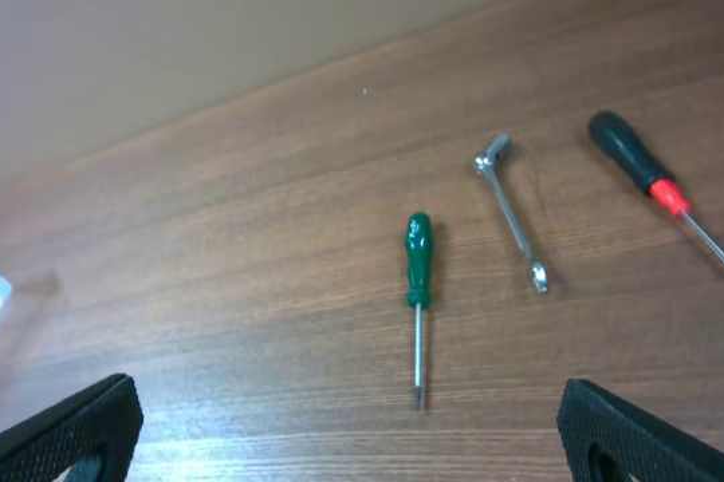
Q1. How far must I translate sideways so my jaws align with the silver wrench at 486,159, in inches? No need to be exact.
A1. Roughly 4 inches right for the silver wrench at 486,159.

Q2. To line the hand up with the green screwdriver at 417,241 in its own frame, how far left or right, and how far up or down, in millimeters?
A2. The alignment correction needed for the green screwdriver at 417,241 in the tool frame is 44 millimeters right and 50 millimeters down.

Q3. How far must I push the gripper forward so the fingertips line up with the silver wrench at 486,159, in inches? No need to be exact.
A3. Roughly 10 inches ahead of the tips.

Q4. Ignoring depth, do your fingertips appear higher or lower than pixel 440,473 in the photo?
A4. The fingertips are higher in the photo.

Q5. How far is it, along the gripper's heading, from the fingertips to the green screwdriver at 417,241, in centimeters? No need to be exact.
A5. The green screwdriver at 417,241 is 19 centimeters ahead.

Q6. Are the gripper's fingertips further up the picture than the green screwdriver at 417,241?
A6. No.

